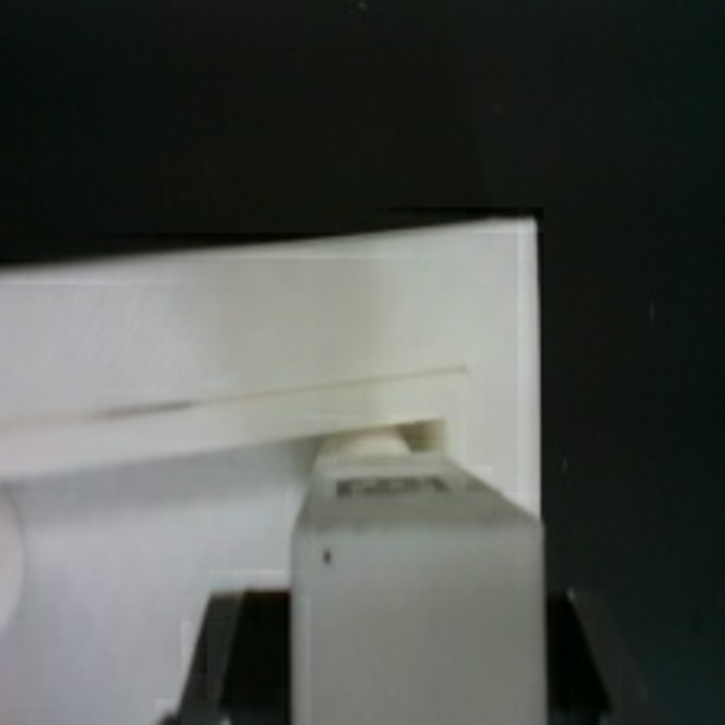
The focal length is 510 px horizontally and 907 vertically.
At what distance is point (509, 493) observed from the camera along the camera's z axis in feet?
0.473

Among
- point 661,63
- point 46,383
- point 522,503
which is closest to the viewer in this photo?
point 46,383

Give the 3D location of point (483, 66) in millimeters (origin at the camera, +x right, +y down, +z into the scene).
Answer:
(37, -52, 163)

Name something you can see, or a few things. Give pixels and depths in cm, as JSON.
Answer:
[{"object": "held leg", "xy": [406, 577], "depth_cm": 6.9}]

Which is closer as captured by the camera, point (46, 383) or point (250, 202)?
point (46, 383)

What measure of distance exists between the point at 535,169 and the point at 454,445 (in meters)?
0.063

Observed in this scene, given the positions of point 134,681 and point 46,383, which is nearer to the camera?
point 46,383

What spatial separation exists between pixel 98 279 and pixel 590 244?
0.149m

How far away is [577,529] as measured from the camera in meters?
0.181

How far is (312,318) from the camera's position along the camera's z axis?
0.429 feet

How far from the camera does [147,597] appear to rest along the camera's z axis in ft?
0.512

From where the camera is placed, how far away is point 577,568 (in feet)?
0.600

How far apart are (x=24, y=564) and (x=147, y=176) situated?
73mm

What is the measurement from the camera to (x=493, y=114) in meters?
0.164

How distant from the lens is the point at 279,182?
15.5cm

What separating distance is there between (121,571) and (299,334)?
73mm

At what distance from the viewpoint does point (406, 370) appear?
13.7cm

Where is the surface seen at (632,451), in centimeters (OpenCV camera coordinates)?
(9.4, 1.9, 18.3)
